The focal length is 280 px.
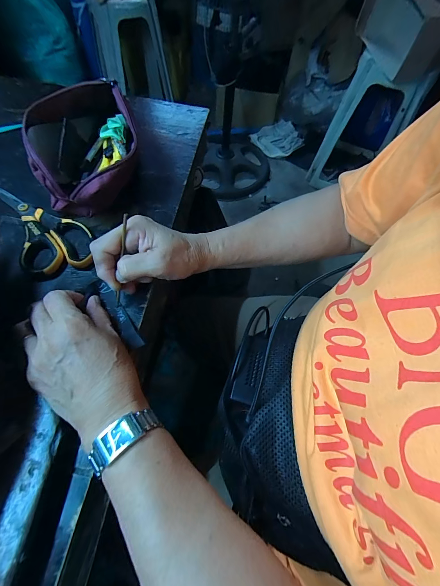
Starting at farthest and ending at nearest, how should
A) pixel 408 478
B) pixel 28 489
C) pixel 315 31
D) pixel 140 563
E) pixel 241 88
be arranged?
1. pixel 241 88
2. pixel 315 31
3. pixel 28 489
4. pixel 140 563
5. pixel 408 478

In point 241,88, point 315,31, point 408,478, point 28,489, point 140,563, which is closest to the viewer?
point 408,478

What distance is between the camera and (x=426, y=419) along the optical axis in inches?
5.62

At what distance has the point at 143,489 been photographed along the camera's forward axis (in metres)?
0.19

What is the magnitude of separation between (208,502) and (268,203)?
137.1 centimetres

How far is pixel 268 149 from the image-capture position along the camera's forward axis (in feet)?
5.06

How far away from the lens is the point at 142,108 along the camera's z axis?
0.49 m

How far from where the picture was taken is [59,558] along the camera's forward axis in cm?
20.8

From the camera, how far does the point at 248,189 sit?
4.766 feet

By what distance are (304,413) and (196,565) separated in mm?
123

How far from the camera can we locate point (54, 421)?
23.3 cm

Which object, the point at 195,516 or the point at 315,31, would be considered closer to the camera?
the point at 195,516

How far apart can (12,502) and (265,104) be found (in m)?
1.78

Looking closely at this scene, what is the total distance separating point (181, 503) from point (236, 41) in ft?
4.80

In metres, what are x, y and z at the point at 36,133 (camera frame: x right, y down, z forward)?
(-0.221, -0.193, 0.336)

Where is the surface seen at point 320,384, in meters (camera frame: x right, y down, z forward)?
(0.077, 0.070, 0.215)

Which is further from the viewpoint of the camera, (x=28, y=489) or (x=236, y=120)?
(x=236, y=120)

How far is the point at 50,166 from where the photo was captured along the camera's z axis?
13.57 inches

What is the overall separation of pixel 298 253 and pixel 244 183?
125.0cm

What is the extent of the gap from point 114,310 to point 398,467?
269mm

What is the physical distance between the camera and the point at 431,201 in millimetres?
191

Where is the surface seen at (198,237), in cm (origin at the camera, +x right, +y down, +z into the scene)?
(-2.3, -6.0, 29.7)
